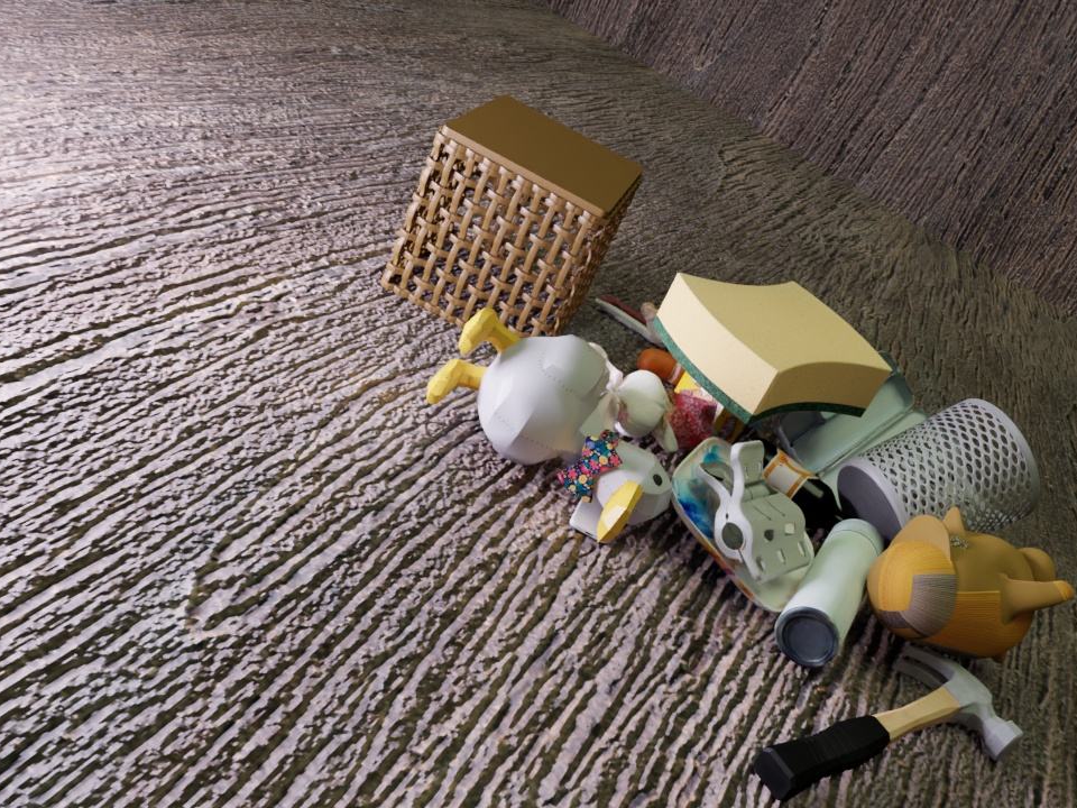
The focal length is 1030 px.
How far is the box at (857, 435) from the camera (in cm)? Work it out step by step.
Opposite edges: (798, 465), (904, 376)
Physical size parallel to the image plane ≈ 18.0 cm
Size in pixels = √((904 - 798)² + (465 - 376)²) = 138 px
Distance from the camera = focal length × physical size / size in pixels = 1030 × 18.0 / 138 = 134.3 cm
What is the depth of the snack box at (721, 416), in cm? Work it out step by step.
Opposite edges: (676, 382), (738, 438)
Physical size parallel to the image plane ≈ 10.6 cm
Size in pixels = √((738 - 676)² + (438 - 382)²) = 84 px
Distance from the camera = focal length × physical size / size in pixels = 1030 × 10.6 / 84 = 130.0 cm
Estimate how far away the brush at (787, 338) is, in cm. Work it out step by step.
Opposite edges: (678, 273), (843, 413)
Physical size parallel to the image plane ≈ 26.3 cm
Size in pixels = √((843 - 678)² + (413 - 273)²) = 216 px
Distance from the camera = focal length × physical size / size in pixels = 1030 × 26.3 / 216 = 125.4 cm
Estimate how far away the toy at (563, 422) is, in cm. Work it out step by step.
Opposite edges: (464, 323), (669, 499)
Physical size parallel to the image plane ≈ 27.7 cm
Size in pixels = √((669 - 464)² + (499 - 323)²) = 270 px
Distance from the camera = focal length × physical size / size in pixels = 1030 × 27.7 / 270 = 105.7 cm
